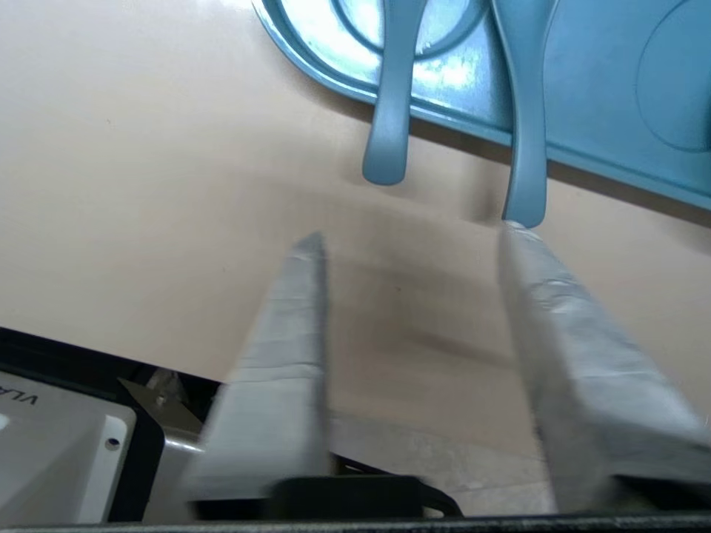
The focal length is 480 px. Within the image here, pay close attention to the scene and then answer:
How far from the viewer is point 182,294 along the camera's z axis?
0.285 metres

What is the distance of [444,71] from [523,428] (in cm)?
22.9

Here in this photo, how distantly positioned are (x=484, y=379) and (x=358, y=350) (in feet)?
0.272

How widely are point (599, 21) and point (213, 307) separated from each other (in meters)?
0.251

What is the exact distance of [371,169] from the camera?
0.643ft

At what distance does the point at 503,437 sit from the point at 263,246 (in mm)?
200

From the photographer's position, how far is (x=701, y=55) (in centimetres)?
21.7

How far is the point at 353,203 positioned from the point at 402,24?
100mm

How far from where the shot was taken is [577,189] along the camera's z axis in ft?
0.880

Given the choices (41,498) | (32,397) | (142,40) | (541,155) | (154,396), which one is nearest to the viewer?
(541,155)

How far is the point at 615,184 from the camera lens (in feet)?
0.880

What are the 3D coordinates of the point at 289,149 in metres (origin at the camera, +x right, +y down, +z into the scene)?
(-0.035, -0.063, 0.258)

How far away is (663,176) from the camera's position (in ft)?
0.760

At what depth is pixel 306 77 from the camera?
0.808 ft

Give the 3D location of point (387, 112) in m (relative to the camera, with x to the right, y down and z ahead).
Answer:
(0.013, -0.061, 0.190)

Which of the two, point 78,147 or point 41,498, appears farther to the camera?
point 41,498

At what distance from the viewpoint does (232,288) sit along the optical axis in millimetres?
284

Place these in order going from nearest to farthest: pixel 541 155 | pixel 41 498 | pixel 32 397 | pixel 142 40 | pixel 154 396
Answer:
pixel 541 155, pixel 142 40, pixel 41 498, pixel 32 397, pixel 154 396

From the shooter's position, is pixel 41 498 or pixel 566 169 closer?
pixel 566 169

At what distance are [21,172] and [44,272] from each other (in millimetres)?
57

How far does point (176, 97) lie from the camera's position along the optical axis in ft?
0.825

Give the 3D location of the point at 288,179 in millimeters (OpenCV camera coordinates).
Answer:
(-36, -48, 263)

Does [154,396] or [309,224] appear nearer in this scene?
[309,224]
